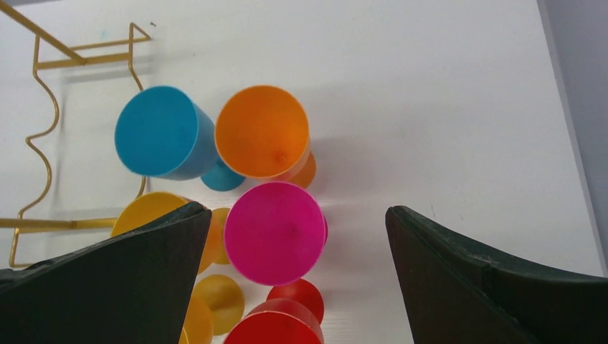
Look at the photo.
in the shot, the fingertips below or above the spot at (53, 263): Above.
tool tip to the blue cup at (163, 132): 0.207 m.
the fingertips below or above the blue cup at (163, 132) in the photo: Below.
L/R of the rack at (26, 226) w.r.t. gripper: Left.
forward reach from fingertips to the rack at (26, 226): 0.113 m.
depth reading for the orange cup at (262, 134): 0.307 m.
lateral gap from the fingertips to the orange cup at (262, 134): Left by 0.036 m.
